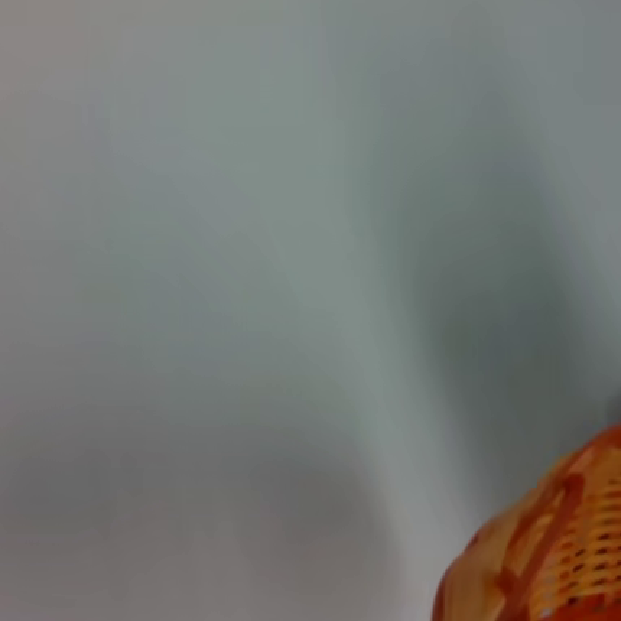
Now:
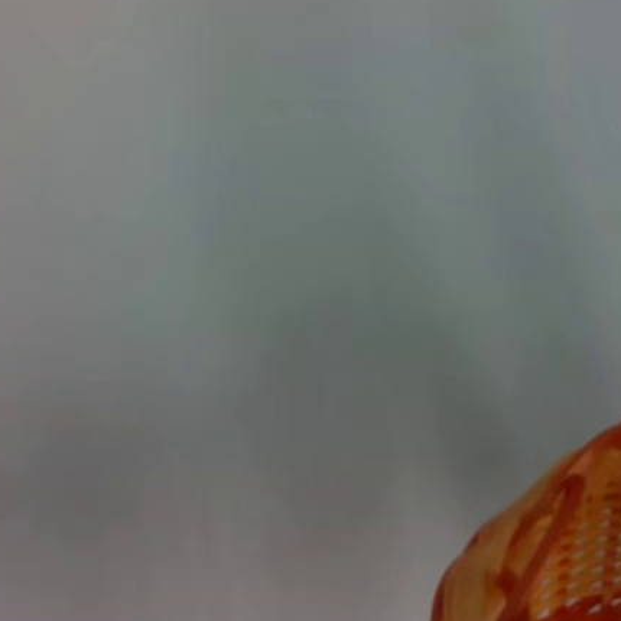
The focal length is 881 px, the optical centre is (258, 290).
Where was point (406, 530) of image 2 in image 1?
[364, 565]
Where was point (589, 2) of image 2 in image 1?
[525, 23]
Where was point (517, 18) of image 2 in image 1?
[452, 45]
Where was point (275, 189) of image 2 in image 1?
[215, 234]
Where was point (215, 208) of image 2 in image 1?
[157, 257]
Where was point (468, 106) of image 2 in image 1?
[407, 136]
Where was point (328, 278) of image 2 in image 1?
[274, 318]
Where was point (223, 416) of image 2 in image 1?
[173, 464]
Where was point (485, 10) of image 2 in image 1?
[419, 40]
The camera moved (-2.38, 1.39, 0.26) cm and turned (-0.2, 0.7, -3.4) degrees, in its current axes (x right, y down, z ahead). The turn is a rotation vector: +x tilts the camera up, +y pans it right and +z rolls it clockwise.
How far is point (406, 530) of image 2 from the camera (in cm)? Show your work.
Match in image 1: (364, 565)
Lens distortion: small
With the camera's turn undone = (364, 565) rotated by (0.2, -0.7, 3.4) degrees = (337, 567)
Parallax in x = 337 - 406 = -69 px
Pixels from centre = 337 - 258 = 79 px
Depth = (focal length * move right - pixels from centre * move ahead) / parallax = (881 * (-2.38) - 79 * 0.26) / (-69) = (-2096.78 - 20.54) / (-69) = -2117.32 / (-69) = 30.7 cm
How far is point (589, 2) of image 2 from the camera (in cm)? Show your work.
Match in image 1: (525, 23)
Lens distortion: small
With the camera's turn undone = (525, 23) rotated by (0.2, -0.7, 3.4) degrees = (529, 37)
Parallax in x = 529 - 589 = -60 px
Pixels from centre = 529 - 258 = 271 px
Depth = (focal length * move right - pixels from centre * move ahead) / parallax = (881 * (-2.38) - 271 * 0.26) / (-60) = (-2096.78 - 70.46) / (-60) = -2167.24 / (-60) = 36.1 cm
